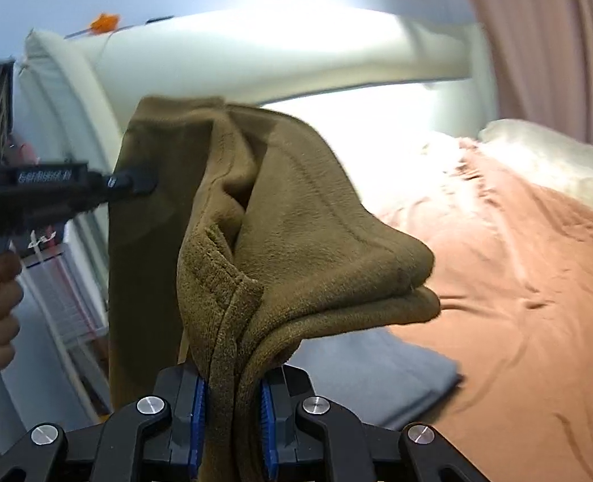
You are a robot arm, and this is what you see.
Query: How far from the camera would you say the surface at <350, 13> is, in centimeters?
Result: Seen from the camera, the surface at <350, 13> lies at a depth of 122.0 cm.
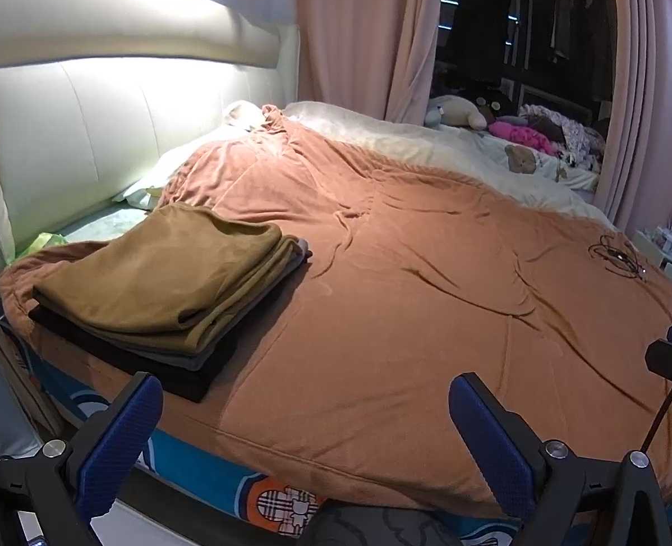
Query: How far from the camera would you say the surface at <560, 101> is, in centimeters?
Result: Seen from the camera, the surface at <560, 101> lies at a depth of 210.3 cm.
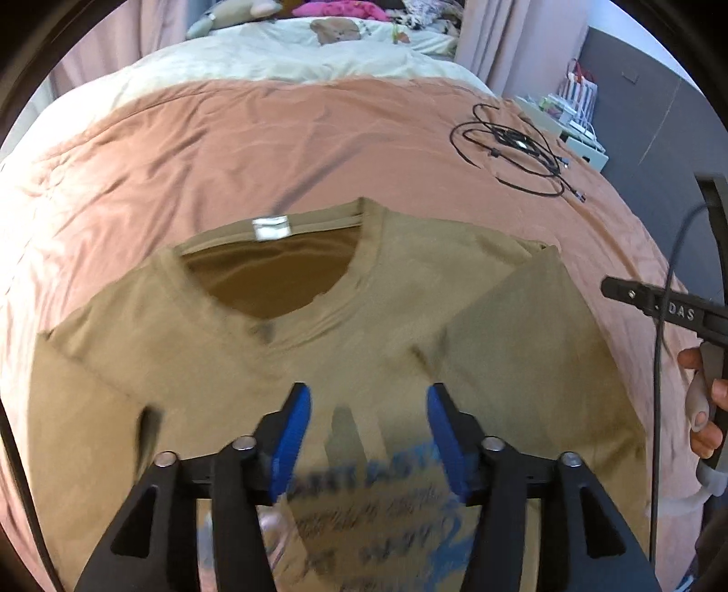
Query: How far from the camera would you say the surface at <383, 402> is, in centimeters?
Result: Seen from the camera, the surface at <383, 402> lies at a depth of 15.5 cm.
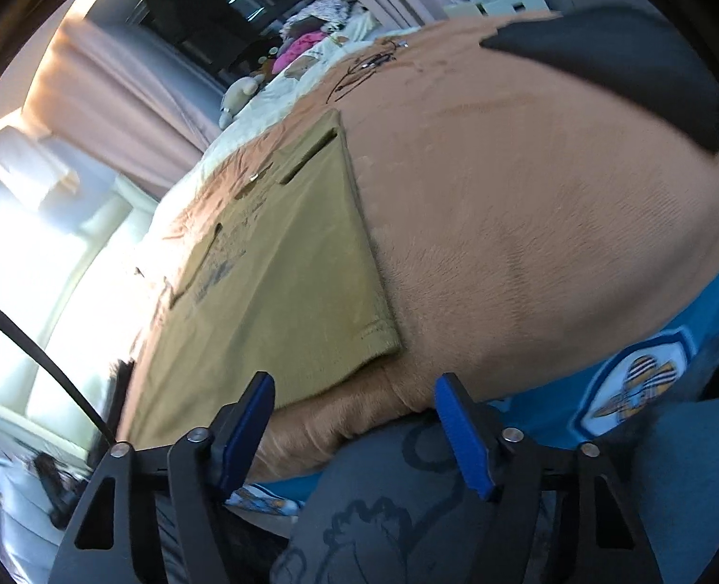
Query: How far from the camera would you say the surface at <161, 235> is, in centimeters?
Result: Seen from the camera, the surface at <161, 235> lies at a depth of 122.5 cm.
